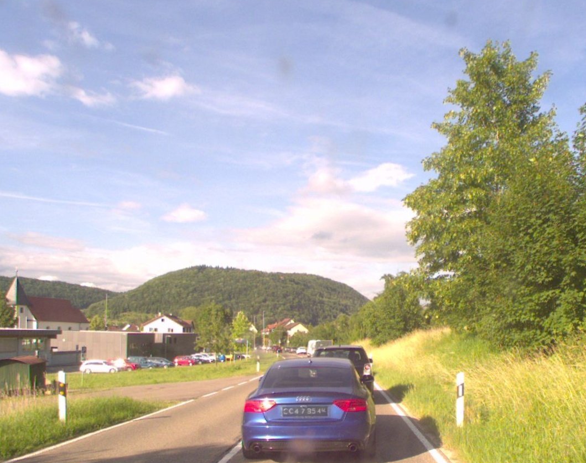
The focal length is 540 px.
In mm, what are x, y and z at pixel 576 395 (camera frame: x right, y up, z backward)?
(4549, -2526, -7857)

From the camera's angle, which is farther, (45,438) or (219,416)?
(219,416)

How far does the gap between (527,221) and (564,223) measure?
124 cm

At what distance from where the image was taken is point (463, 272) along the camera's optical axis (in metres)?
23.1

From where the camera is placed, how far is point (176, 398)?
17407 mm

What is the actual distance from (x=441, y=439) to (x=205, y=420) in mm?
5257

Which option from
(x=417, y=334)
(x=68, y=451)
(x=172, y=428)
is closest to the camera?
(x=68, y=451)

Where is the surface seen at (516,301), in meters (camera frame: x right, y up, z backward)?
(7.73, -2.30, -17.71)

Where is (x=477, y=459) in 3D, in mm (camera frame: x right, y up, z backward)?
(2326, -2794, -6147)

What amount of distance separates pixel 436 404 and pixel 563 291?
813 cm

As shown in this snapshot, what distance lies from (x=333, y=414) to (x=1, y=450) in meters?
4.97

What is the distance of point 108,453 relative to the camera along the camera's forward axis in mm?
7554

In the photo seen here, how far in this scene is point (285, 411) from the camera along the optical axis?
20.2ft

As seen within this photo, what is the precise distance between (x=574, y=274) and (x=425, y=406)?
6.57 metres

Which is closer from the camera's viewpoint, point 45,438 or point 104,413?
point 45,438

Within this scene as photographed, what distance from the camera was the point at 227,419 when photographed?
36.3ft

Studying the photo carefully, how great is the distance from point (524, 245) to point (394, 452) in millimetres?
11490

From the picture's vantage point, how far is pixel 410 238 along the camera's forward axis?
85.9 feet

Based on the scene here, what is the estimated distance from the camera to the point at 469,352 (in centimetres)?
2243

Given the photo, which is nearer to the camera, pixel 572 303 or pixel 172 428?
pixel 172 428

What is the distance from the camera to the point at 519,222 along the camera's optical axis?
16457 millimetres

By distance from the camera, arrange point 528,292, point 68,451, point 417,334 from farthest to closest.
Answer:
point 417,334 > point 528,292 > point 68,451

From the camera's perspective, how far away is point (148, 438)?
28.9ft
